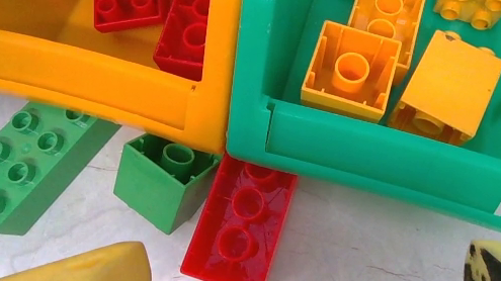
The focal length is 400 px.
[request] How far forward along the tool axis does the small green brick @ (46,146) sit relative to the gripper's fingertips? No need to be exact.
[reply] The small green brick @ (46,146): 3 inches.
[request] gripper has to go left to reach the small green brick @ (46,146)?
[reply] yep
